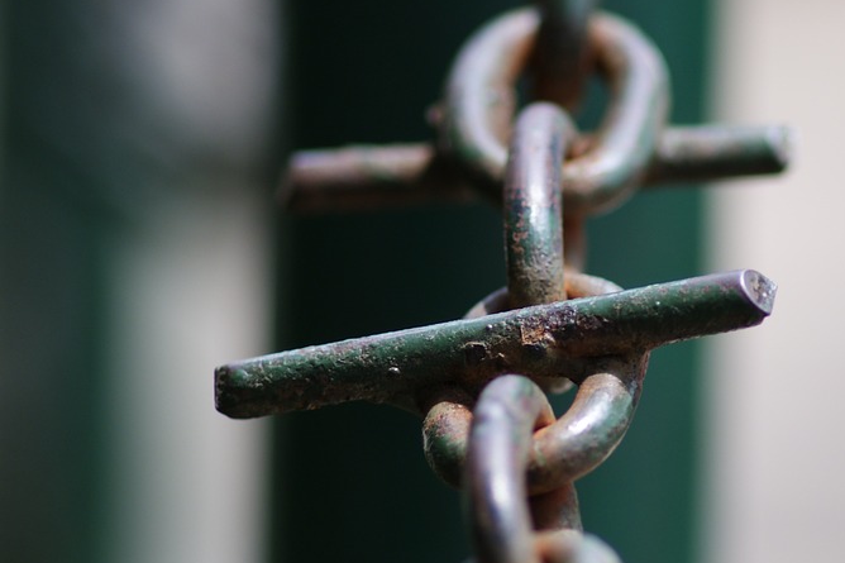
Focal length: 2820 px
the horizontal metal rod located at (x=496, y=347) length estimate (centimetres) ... 8
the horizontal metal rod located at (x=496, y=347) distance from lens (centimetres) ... 39
